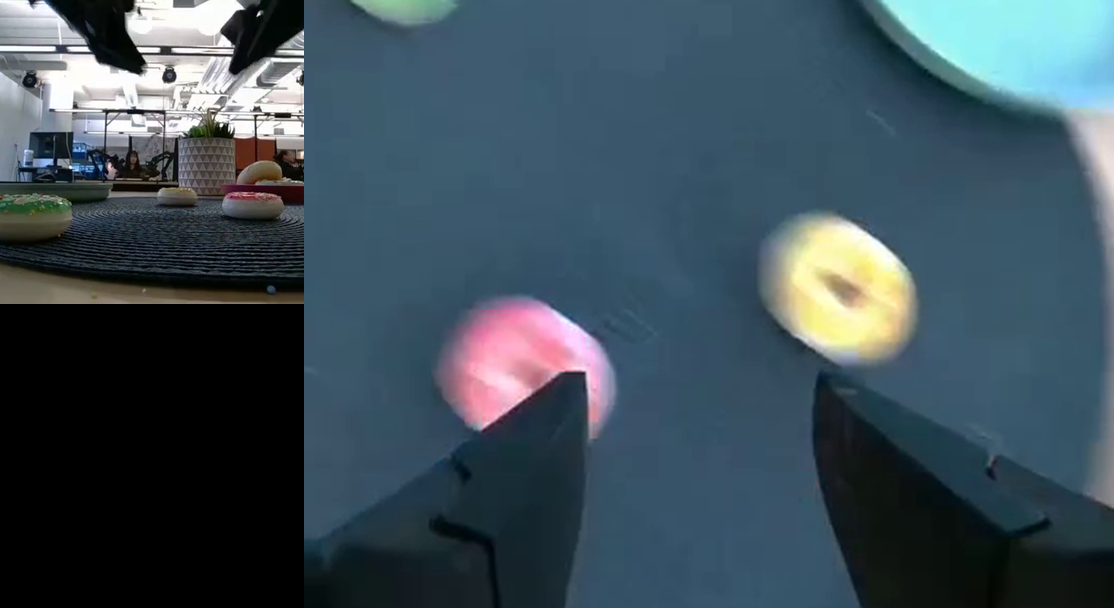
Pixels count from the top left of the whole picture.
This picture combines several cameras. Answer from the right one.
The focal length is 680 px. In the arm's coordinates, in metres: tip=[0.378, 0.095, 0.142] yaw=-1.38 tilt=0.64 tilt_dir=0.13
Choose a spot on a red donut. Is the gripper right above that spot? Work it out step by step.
Red donut: at (511, 362)
Spot straight below the gripper: (649, 440)
Error right in the image ≈ -0.047 m
Error up in the image ≈ 0.024 m
Image right, in the arm's axes = (cos(yaw), sin(yaw)) = (cos(-1.38), sin(-1.38)) = (0.190, -0.982)
Image up, in the arm's axes = (-sin(yaw), cos(yaw)) = (0.982, 0.190)
Move = error right * image right + error up * image up = -0.047 * (0.190, -0.982) + 0.024 * (0.982, 0.190) = (0.015, 0.051) m
Target = tip + move = (0.378, 0.095) + (0.015, 0.051) = (0.393, 0.146) m
Length of the move = sqrt(0.015^2 + 0.051^2) = 0.053 m
Lined up (within 0.02 m)? 0.053 >= 0.02, so no
